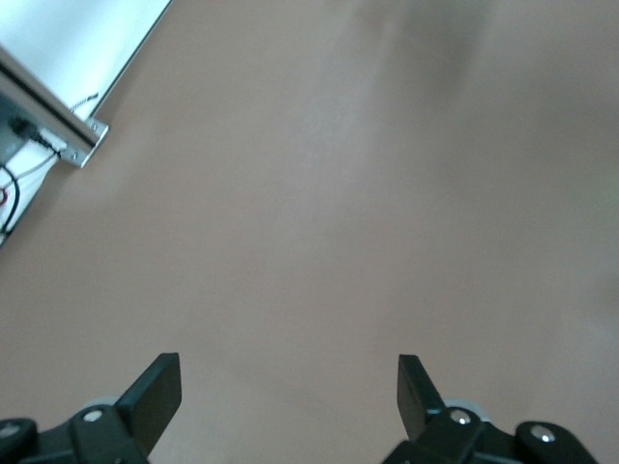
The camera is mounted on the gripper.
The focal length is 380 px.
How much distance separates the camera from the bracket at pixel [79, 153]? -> 59.2 centimeters
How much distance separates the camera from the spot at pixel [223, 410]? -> 55.3 centimeters
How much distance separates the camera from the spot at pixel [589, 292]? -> 63.0 centimeters
